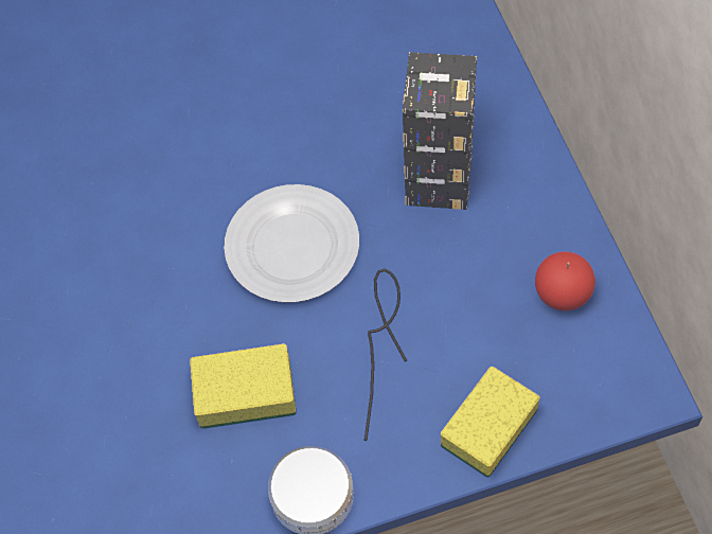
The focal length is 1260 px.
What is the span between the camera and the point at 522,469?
4.247ft

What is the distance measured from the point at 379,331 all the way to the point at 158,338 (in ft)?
0.80

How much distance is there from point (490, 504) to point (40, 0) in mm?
1137

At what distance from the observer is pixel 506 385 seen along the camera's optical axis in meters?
1.30

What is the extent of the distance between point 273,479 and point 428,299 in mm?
272

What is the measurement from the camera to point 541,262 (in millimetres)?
1371

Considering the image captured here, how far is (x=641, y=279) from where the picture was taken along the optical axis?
2039 mm

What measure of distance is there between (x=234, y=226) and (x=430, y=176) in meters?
0.23

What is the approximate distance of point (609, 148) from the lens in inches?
78.59

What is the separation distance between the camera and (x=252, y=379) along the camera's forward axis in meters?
1.31

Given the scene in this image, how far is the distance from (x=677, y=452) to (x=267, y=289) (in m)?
1.01

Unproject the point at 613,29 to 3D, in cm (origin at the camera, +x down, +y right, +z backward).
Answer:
(-34.2, 37.1, -182.1)

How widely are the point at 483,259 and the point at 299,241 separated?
209 mm

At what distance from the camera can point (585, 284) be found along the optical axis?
1337 millimetres

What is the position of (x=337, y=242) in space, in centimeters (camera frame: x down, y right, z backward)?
(-2.8, -2.1, -142.6)

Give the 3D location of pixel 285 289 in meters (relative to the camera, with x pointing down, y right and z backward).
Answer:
(0.025, -0.078, -1.397)

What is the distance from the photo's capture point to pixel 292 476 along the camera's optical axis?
4.157 ft

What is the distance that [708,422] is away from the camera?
1.94m
